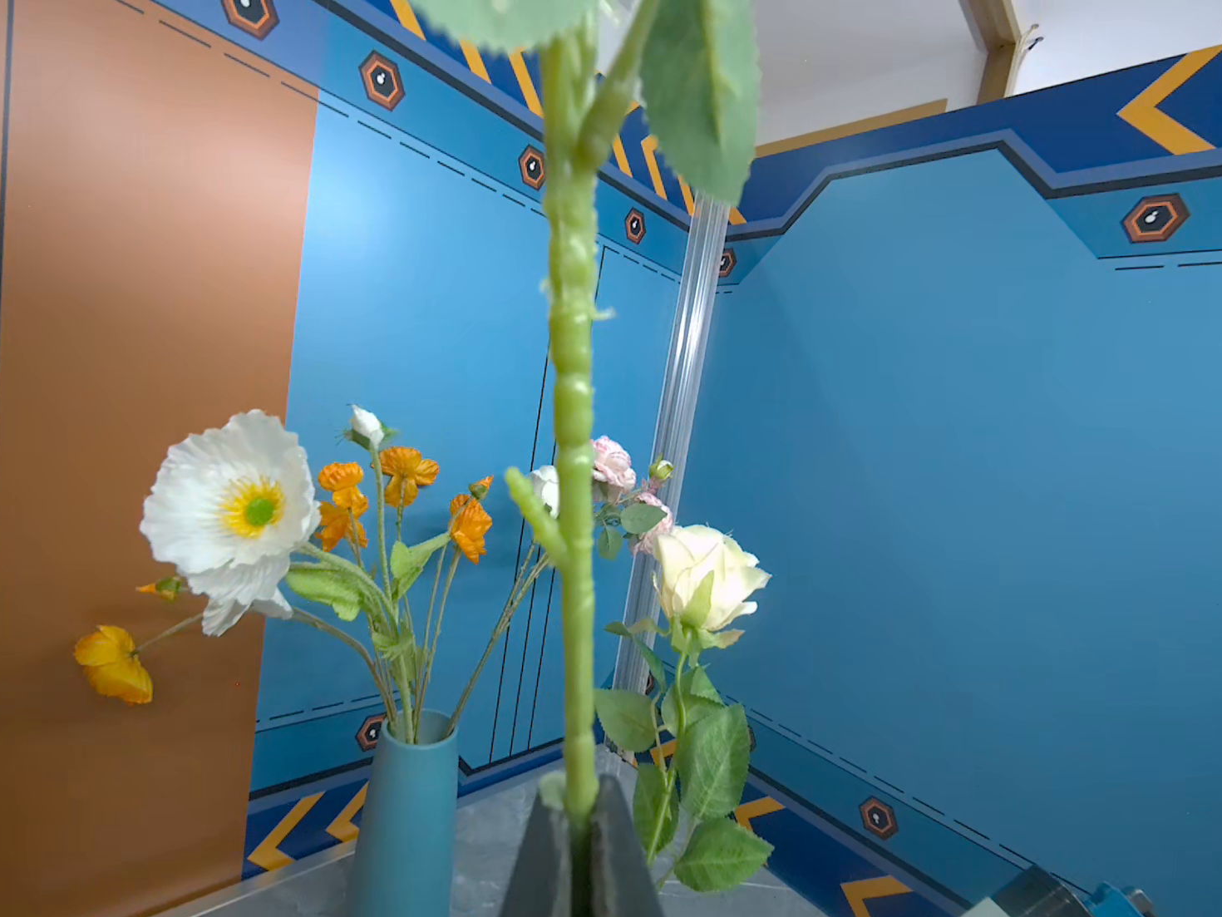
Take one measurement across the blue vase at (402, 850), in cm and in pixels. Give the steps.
Actual span ≈ 8.7 cm
Edges: (357, 842), (452, 860)
Apparent span = sqrt((452 - 357)^2 + (860 - 842)^2) = 97 px
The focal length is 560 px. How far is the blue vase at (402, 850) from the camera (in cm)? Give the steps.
Depth = focal length * actual span / apparent span = 560 * 8.7 / 97 = 50.2 cm
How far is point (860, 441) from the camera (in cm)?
74.4
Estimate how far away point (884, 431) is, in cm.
72.3
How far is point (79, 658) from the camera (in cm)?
42.9
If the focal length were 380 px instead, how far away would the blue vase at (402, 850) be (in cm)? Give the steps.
Depth = focal length * actual span / apparent span = 380 * 8.7 / 97 = 34.1 cm
